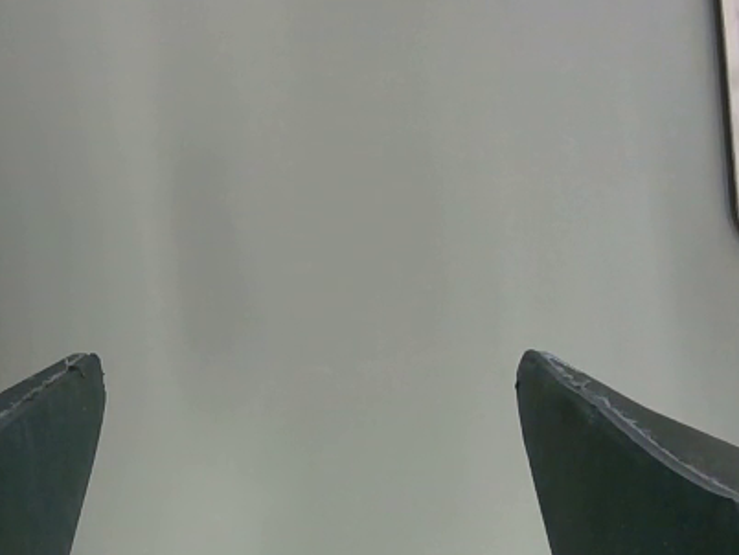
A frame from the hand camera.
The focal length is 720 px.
Q: What's the range from the camera to the surface at (208, 122), in mm?
A: 336 millimeters.
Q: Checking: how far is the surface at (43, 114) from my camera right now, in mm?
A: Estimated at 304 millimeters.
Q: What's the distance from my viewpoint to the surface at (103, 54), in mm?
A: It's about 317 millimeters away.
Q: So how far is the surface at (447, 92) from the surface at (149, 361), in mm?
A: Approximately 212 millimeters.
Q: How far would I have to move to get from the surface at (103, 54) to the surface at (43, 114) in a straight line, in mm?
A: About 40 millimeters, straight-line.
Q: Work out which of the surface at (447, 92) and the surface at (149, 361) is closer to the camera.
A: Pretty sure it's the surface at (149, 361).
